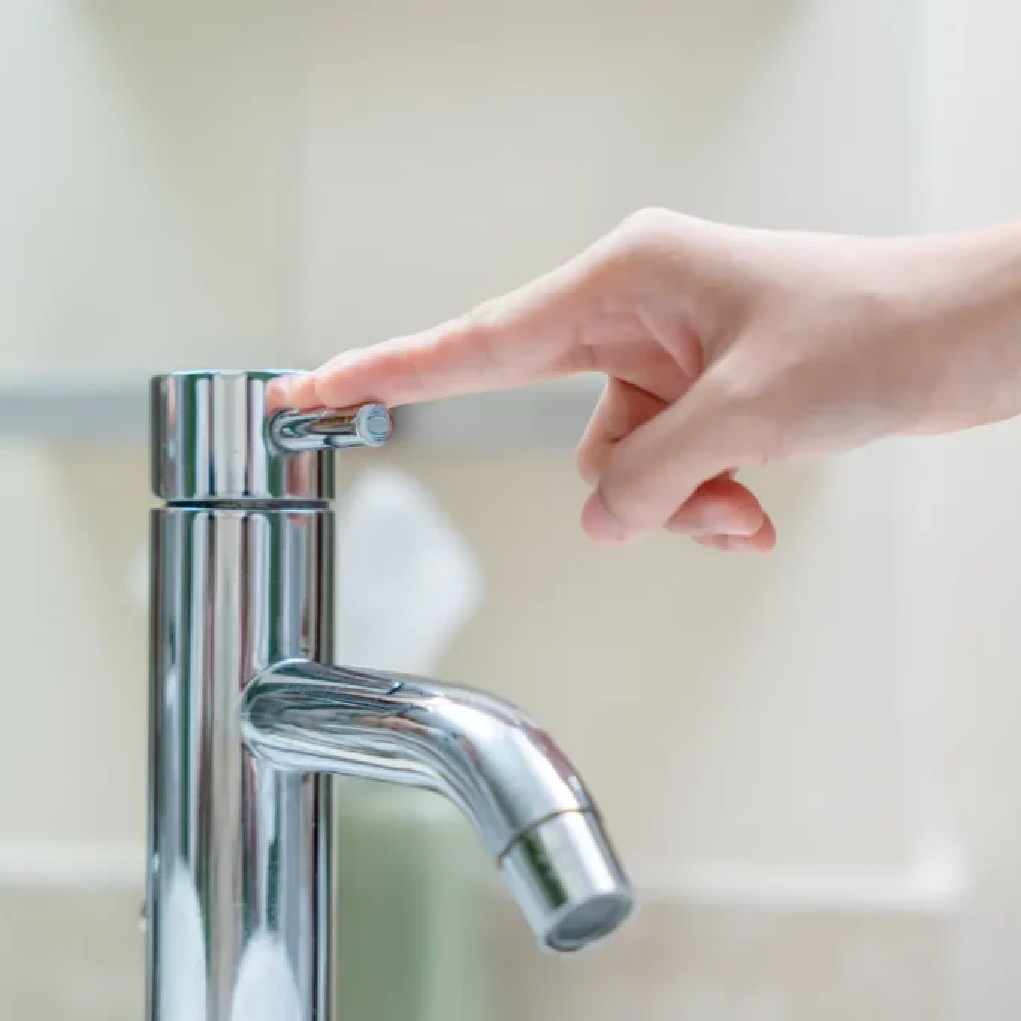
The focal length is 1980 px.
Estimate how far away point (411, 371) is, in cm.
50.7
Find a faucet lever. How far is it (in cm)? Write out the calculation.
Location: (329, 429)
Opposite edges: (269, 434), (392, 425)
Size in the image = sqrt((392 - 269)^2 + (434 - 425)^2) = 123 px
True size: about 3.0 cm
Depth = focal length * true size / size in the image = 1980 * 3.0 / 123 = 48.3 cm
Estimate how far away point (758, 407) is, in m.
0.497
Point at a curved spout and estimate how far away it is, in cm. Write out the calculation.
Location: (459, 770)
Opposite edges: (274, 665), (631, 890)
Size in the image = sqrt((631 - 274)^2 + (890 - 665)^2) = 422 px
True size: about 9.6 cm
Depth = focal length * true size / size in the image = 1980 * 9.6 / 422 = 45.0 cm
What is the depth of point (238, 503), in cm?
50.4
